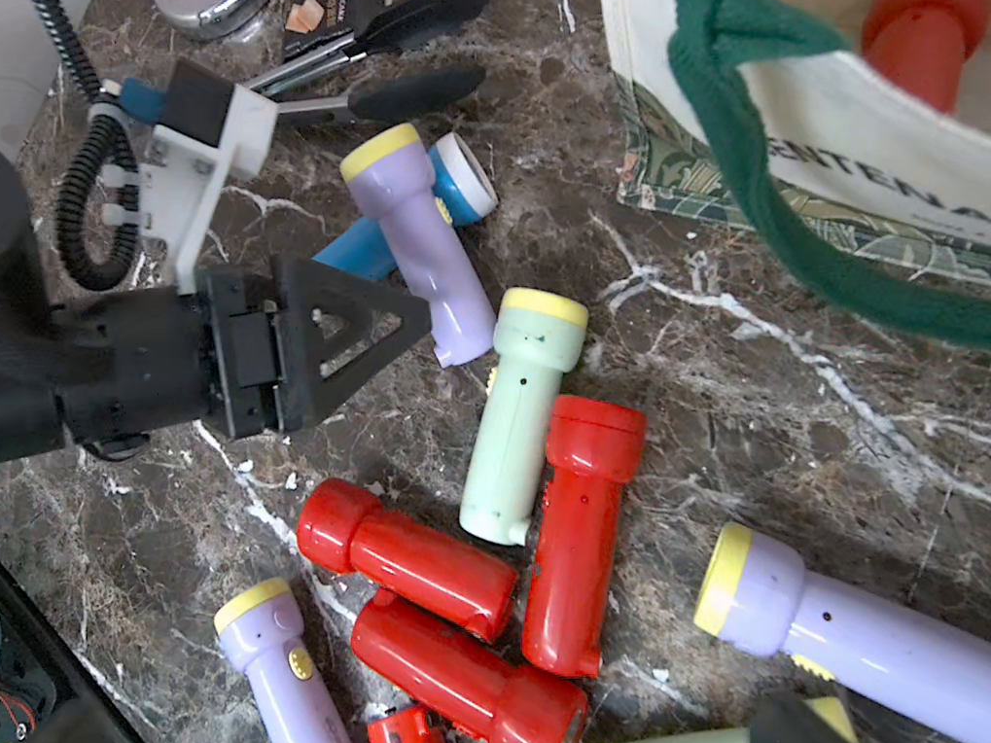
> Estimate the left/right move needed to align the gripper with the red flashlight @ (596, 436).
0.077m to the right.
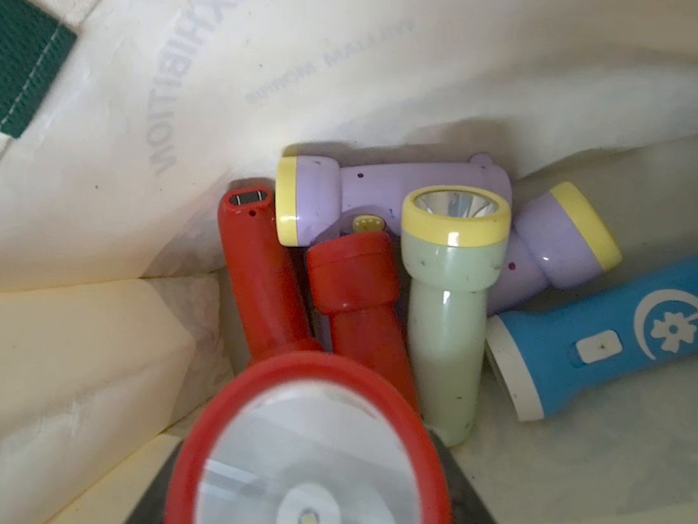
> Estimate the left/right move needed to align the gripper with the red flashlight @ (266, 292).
0.024m to the left.
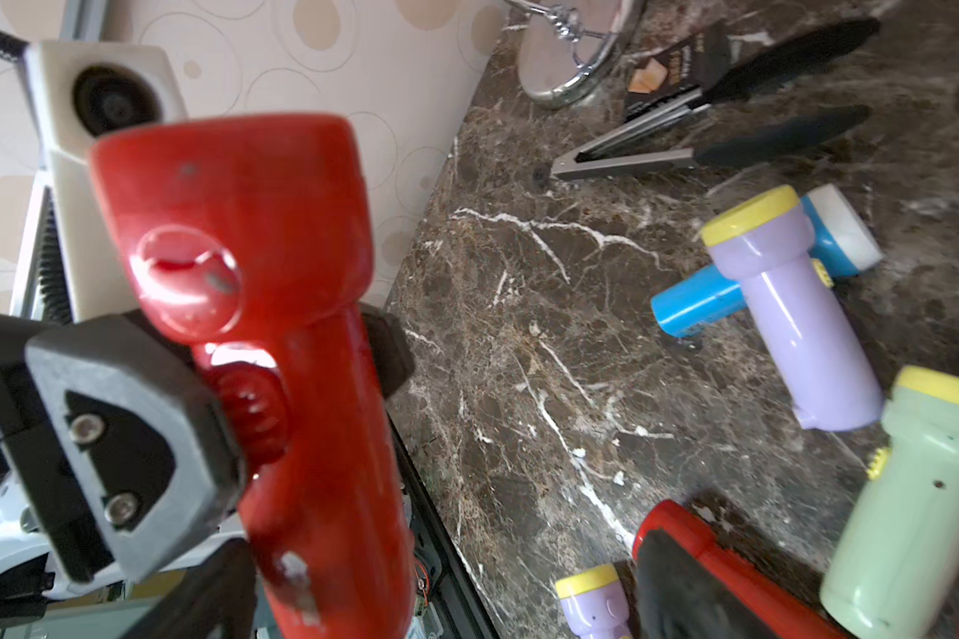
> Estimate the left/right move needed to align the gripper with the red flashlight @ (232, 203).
0.035m to the left.
